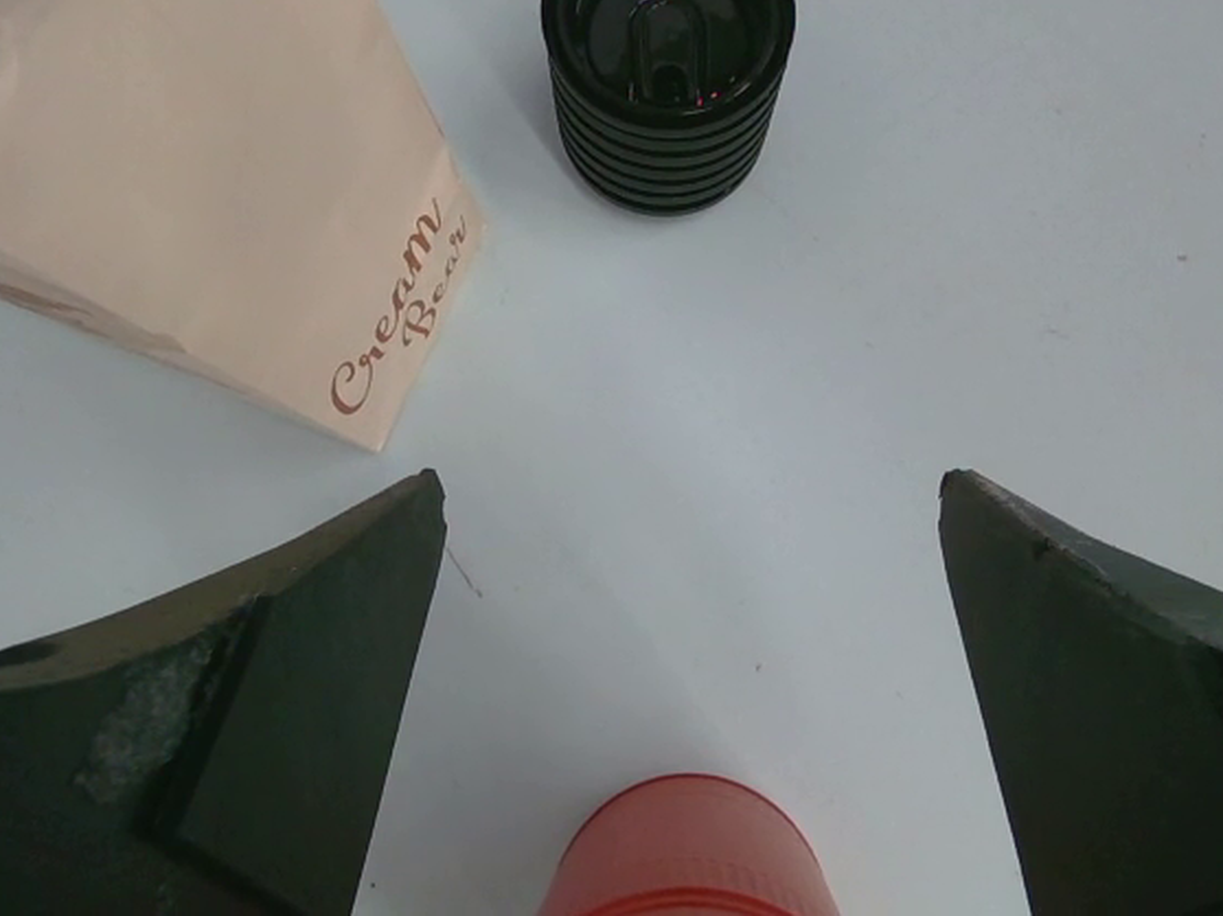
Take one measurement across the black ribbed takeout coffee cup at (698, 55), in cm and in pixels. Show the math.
Actual span ~ 8.5 cm
Endpoints: (549, 55), (787, 55)
Span in the image = 787 - 549 = 238 px
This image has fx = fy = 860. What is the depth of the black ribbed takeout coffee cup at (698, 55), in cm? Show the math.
Distance = focal length * actual span / span in the image = 860 * 8.5 / 238 = 30.7 cm
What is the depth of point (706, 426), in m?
0.358
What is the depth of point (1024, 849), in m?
0.113
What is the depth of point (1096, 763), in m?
0.092
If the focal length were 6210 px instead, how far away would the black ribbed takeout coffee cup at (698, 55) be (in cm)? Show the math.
Distance = focal length * actual span / span in the image = 6210 * 8.5 / 238 = 221.8 cm
